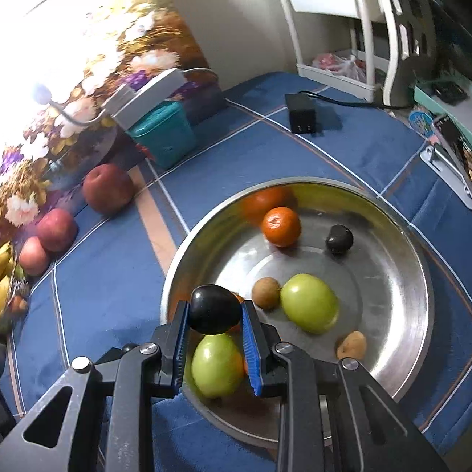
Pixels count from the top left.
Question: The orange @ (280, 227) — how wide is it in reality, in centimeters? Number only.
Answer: 3.8

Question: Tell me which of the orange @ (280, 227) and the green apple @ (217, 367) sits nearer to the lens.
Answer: green apple

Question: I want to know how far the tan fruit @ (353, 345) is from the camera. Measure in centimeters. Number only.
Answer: 13.2

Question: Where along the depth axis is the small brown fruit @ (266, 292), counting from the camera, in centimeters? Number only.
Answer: 17.4

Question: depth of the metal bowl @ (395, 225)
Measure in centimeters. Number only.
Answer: 14.7

